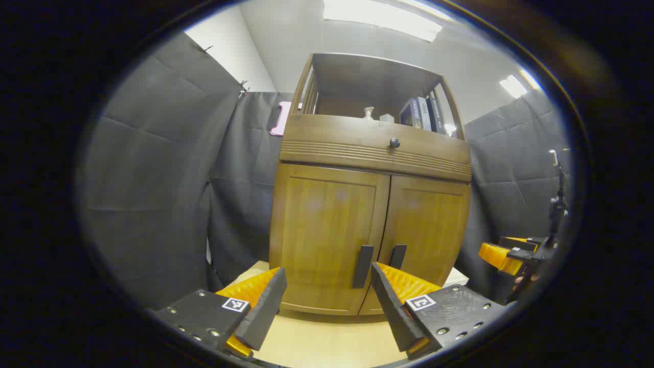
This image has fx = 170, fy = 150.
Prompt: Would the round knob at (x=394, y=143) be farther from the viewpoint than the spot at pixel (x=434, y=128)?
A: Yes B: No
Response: B: No

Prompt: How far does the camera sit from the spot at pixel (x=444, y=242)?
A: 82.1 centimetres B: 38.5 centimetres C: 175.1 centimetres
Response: B: 38.5 centimetres

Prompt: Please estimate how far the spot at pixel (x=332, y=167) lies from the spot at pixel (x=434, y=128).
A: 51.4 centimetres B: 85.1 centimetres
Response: A: 51.4 centimetres

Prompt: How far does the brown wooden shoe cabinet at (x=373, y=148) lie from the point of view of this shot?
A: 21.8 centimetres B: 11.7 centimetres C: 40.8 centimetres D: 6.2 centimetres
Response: C: 40.8 centimetres

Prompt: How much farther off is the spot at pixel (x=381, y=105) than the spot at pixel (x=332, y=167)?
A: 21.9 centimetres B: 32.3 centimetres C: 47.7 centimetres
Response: C: 47.7 centimetres

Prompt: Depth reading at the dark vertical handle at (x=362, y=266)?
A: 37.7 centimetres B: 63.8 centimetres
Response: A: 37.7 centimetres

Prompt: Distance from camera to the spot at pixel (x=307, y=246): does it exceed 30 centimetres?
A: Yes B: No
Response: A: Yes

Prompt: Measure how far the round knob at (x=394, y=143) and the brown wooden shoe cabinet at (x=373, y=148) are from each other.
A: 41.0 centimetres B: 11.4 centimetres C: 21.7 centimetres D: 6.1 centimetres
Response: D: 6.1 centimetres

